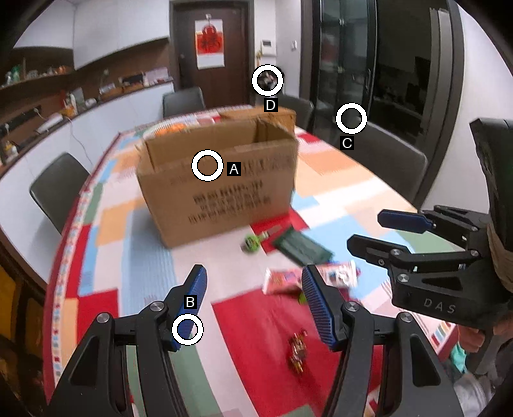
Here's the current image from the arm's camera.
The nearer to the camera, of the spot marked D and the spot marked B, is the spot marked B.
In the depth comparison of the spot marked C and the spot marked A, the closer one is the spot marked A.
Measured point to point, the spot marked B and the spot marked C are 1828 millimeters apart.
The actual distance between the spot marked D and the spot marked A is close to 2183 millimeters.
